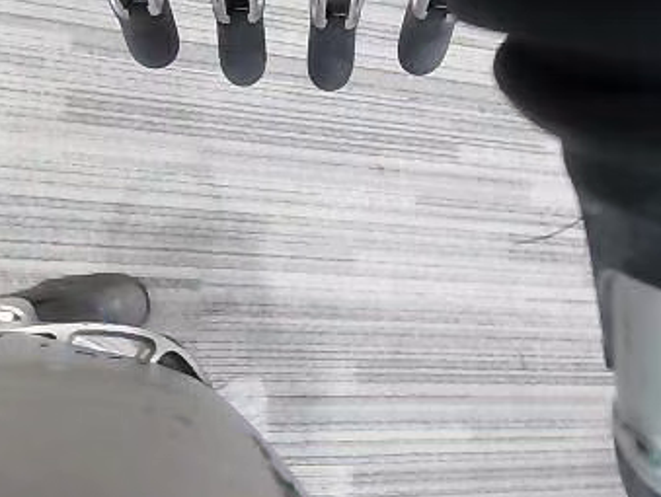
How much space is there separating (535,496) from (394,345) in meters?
0.254

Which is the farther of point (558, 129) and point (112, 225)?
point (112, 225)

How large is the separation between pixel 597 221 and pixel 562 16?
0.091 ft

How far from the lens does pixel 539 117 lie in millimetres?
74

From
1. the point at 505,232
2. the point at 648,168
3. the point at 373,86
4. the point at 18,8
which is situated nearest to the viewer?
the point at 648,168

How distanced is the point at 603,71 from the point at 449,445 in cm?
65.3

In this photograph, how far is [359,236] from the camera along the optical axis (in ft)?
2.005

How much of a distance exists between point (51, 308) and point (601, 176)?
0.521 meters

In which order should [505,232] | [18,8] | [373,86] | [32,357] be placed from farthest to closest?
[505,232]
[373,86]
[18,8]
[32,357]

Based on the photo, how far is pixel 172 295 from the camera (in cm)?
56.2

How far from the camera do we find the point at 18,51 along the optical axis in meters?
0.508

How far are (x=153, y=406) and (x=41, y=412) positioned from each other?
25mm

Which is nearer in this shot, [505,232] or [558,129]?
[558,129]

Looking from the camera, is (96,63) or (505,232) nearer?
(96,63)

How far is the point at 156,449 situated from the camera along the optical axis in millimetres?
126

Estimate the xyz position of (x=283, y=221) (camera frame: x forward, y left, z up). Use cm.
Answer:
(58.6, 4.7, 2.8)

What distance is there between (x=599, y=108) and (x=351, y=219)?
0.542m

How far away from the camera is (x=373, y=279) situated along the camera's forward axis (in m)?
0.620

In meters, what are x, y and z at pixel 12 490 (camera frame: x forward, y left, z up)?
(0.108, 0.058, -0.044)

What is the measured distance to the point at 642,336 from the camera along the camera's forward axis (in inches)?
3.22

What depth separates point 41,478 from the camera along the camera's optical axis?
112 mm

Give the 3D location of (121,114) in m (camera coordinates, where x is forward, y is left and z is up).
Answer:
(0.534, 0.193, 0.125)

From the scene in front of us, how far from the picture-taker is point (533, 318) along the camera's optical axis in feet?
2.239
